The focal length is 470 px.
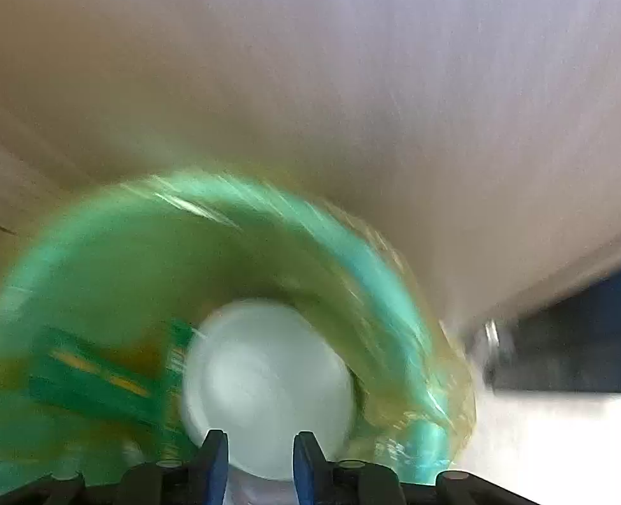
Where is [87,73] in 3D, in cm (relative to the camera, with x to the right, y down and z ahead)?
(-8.5, -7.4, 16.5)

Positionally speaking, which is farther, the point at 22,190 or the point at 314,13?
the point at 22,190

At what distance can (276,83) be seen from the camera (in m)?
0.162

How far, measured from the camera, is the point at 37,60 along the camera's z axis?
0.156 meters

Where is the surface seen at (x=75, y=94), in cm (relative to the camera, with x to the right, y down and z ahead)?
(-9.8, -7.2, 18.2)

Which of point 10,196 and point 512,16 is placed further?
point 10,196

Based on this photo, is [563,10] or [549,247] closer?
[563,10]

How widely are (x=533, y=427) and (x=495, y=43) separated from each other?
679 millimetres

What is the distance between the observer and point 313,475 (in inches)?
3.73

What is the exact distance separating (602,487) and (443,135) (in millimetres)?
721

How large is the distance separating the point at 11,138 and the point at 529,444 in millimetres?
740

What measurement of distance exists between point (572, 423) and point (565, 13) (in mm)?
713

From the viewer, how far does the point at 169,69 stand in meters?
0.162

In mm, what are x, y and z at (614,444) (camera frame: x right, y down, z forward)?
(501, 280, 610)

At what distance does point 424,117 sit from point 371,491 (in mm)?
127

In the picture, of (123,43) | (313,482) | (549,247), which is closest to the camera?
(313,482)

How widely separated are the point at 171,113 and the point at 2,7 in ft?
0.282

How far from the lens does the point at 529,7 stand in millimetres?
101

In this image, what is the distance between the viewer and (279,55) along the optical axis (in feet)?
0.480

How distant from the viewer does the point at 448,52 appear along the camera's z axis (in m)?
0.127

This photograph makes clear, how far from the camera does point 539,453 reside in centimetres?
62.8

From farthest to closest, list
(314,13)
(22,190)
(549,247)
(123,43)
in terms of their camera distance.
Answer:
(22,190) > (549,247) > (123,43) > (314,13)

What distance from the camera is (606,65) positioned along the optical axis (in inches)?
4.36
